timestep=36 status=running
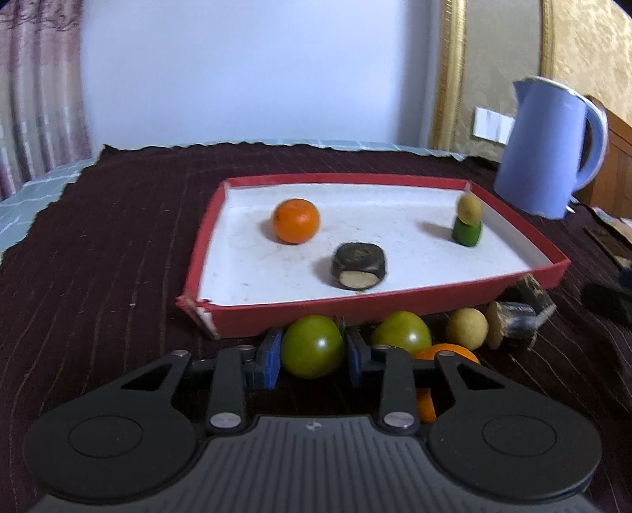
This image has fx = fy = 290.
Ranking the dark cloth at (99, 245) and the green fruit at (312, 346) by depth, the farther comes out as the dark cloth.
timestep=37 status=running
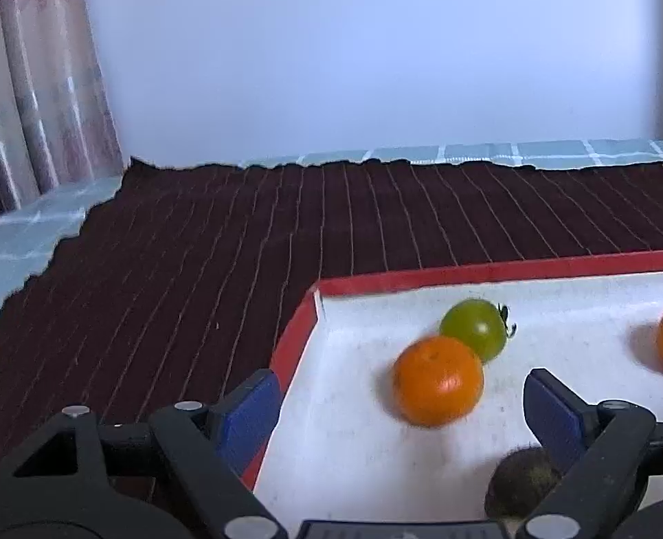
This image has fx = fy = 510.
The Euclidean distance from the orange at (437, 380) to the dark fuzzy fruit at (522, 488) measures 0.066m.
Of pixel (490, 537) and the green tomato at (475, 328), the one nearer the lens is pixel (490, 537).
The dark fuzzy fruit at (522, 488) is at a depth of 0.165m.
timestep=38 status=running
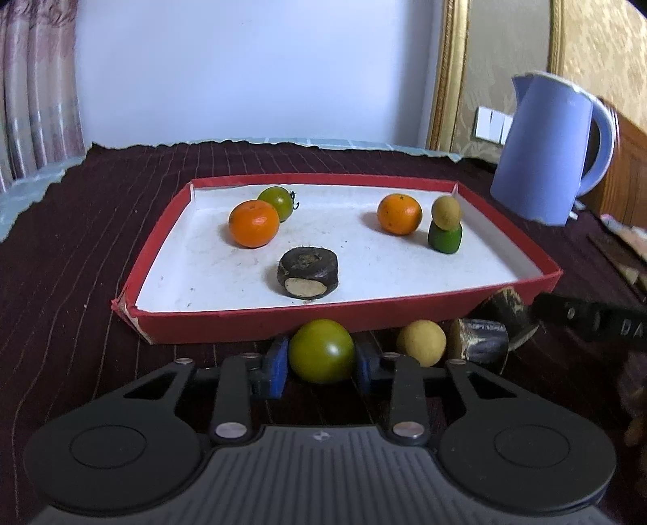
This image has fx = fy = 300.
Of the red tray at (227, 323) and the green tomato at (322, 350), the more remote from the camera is the red tray.
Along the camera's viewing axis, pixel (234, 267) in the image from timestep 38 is 0.227m out.
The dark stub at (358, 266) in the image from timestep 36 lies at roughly 0.204m from the camera.
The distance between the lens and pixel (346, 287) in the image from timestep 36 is 0.217m.
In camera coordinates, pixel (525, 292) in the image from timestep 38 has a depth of 0.194m.
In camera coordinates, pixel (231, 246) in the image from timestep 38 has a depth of 0.251m.
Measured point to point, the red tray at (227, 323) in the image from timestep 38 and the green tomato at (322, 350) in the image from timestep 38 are 0.054m apart.
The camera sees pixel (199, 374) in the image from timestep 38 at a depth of 0.091m.
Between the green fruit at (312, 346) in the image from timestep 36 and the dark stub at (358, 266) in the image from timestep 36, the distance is 0.088m.
